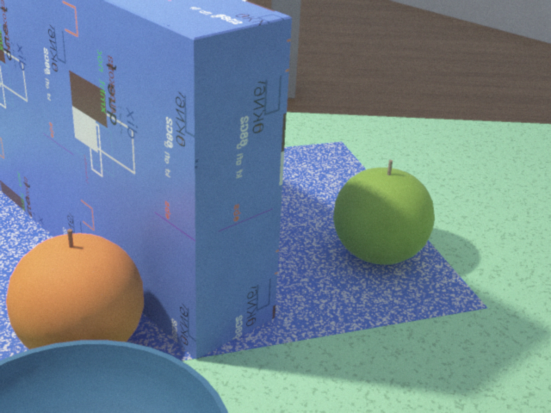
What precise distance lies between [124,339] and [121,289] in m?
0.03

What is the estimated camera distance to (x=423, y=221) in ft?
1.63

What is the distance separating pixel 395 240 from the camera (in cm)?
49.2

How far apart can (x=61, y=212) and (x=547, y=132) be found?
0.45 metres

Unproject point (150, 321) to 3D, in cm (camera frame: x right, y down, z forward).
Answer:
(-7.4, 6.8, 46.3)

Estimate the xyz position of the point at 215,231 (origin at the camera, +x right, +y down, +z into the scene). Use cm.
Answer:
(-3.1, 1.3, 40.3)

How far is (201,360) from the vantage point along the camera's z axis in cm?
43.6

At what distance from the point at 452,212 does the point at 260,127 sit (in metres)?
0.25

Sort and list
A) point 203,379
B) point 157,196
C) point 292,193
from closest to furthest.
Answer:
point 203,379 → point 157,196 → point 292,193

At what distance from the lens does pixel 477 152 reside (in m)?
0.68

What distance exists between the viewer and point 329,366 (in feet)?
1.43

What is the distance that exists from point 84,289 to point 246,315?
0.10 m

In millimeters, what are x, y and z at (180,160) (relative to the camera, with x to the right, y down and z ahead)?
(-46, -22, 382)

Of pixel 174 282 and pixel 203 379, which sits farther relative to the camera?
pixel 174 282

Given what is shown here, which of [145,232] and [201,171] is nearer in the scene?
[201,171]

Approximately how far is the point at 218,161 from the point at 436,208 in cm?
26.0

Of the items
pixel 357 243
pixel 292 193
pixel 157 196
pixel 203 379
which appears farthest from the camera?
pixel 292 193

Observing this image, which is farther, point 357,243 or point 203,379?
point 357,243

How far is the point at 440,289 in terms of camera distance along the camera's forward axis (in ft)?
1.65

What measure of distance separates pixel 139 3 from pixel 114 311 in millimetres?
155

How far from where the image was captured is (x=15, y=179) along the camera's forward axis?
0.56m

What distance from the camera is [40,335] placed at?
39.4cm

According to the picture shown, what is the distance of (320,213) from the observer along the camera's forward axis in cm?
58.0
